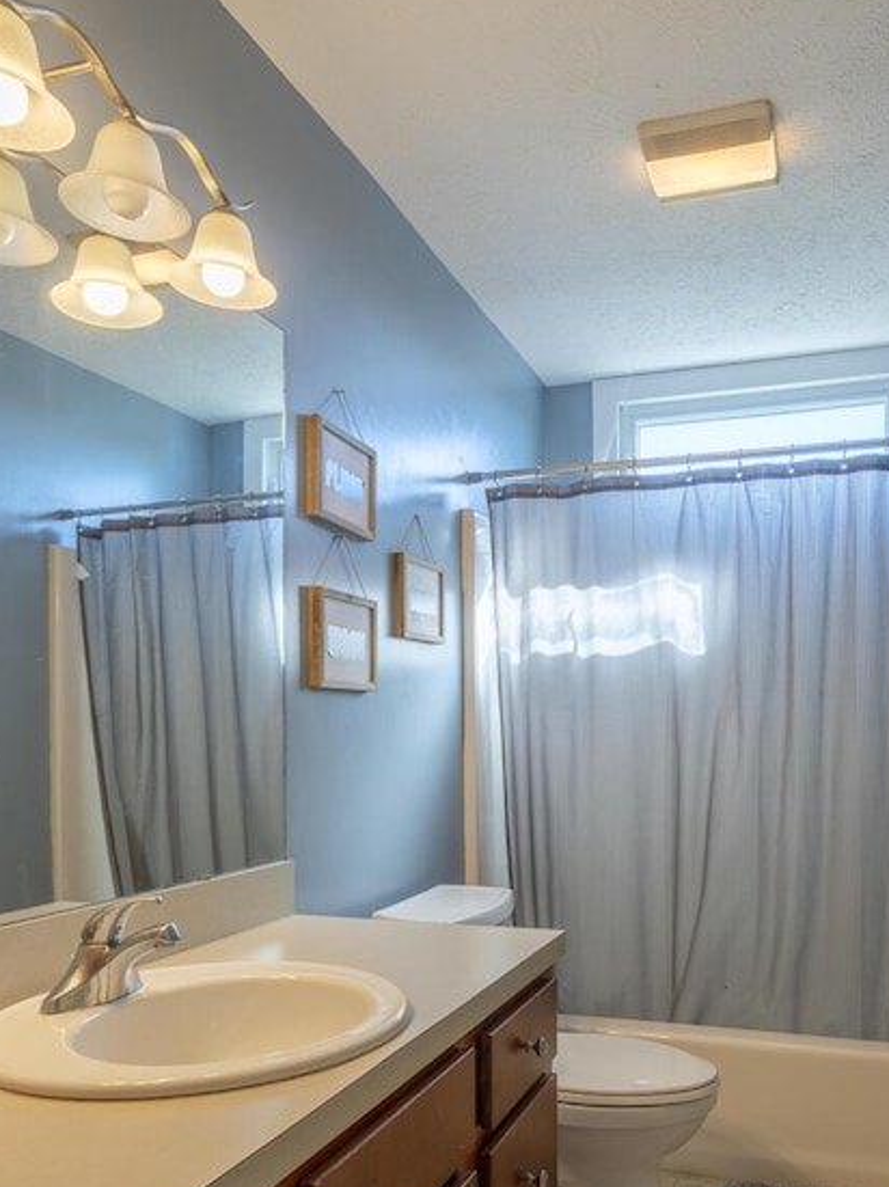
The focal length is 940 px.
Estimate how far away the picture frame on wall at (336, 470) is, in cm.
187.5
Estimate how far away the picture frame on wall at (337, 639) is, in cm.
188.8
